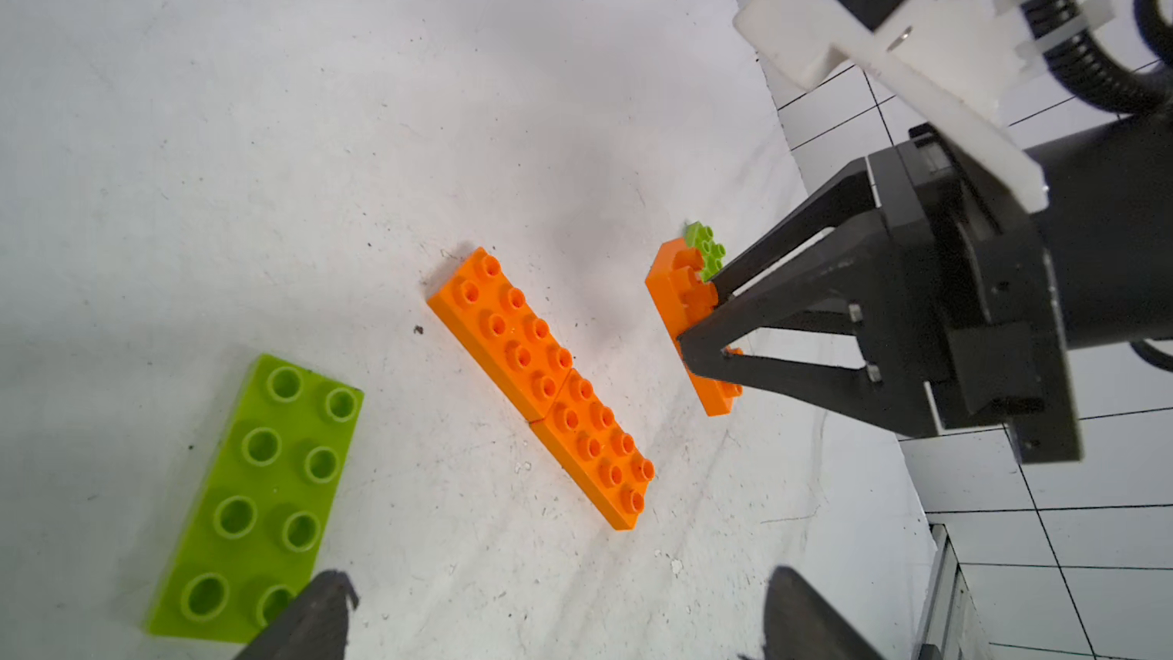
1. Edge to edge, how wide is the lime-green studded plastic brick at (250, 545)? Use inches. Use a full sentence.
The width of the lime-green studded plastic brick at (250, 545) is 1.2 in.
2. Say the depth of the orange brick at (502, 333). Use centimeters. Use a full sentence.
The orange brick at (502, 333) lies at roughly 19.9 cm from the camera.
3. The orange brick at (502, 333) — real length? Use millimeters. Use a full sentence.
Judging from the image, the orange brick at (502, 333) is about 61 mm long.
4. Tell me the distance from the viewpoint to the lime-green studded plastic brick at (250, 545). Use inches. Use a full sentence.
From the lens, the lime-green studded plastic brick at (250, 545) is about 4.9 in away.
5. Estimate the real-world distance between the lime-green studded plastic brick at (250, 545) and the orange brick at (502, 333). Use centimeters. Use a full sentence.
The vector from the lime-green studded plastic brick at (250, 545) to the orange brick at (502, 333) has a length of 10.2 cm.
